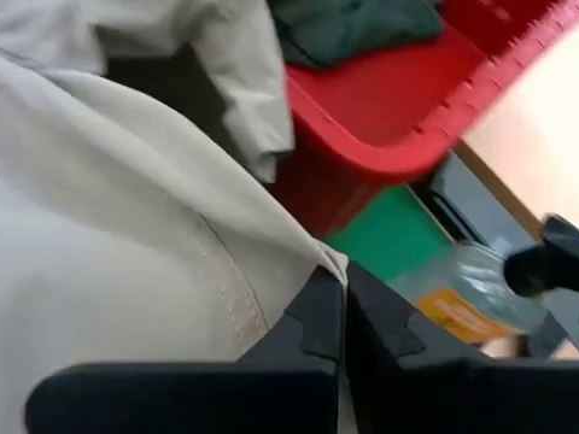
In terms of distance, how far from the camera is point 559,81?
0.61m

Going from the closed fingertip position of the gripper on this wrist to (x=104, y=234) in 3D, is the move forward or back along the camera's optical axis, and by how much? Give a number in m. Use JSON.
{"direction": "forward", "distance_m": 0.052}

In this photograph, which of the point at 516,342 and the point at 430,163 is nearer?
the point at 430,163

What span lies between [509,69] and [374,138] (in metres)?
0.20

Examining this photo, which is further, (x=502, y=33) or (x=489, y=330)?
(x=502, y=33)

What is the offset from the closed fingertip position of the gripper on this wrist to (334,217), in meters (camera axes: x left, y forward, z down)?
(-0.028, 0.243, -0.018)

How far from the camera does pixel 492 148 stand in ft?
1.70

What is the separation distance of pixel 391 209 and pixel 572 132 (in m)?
0.34

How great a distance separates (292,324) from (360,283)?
2.5cm

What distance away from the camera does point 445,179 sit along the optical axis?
0.50 metres

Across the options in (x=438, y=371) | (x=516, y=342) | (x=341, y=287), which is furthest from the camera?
(x=516, y=342)

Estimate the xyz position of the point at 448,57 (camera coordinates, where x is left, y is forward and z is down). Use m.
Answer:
(-0.228, 0.550, -0.229)

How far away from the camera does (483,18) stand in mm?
534

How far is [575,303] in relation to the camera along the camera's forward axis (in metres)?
0.46

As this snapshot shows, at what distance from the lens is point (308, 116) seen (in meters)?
0.24

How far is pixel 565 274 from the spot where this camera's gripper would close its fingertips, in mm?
218

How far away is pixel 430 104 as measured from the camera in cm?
51.4

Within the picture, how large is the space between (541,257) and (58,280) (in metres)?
0.28

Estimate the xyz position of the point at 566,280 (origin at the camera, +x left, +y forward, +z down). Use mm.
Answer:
(-182, 250, 42)

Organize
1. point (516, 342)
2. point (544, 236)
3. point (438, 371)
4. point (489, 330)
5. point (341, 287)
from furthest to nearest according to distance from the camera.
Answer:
1. point (516, 342)
2. point (489, 330)
3. point (544, 236)
4. point (341, 287)
5. point (438, 371)

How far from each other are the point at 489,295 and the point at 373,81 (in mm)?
329

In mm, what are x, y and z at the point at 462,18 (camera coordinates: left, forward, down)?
(-251, 552, -287)

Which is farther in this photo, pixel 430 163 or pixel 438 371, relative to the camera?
pixel 430 163

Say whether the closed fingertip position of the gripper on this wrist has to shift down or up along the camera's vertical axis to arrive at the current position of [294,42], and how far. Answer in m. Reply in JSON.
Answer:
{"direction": "up", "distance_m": 0.239}

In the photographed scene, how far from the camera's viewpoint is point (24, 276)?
0.16 meters

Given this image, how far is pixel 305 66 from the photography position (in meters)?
0.50

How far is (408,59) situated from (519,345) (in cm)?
39.0
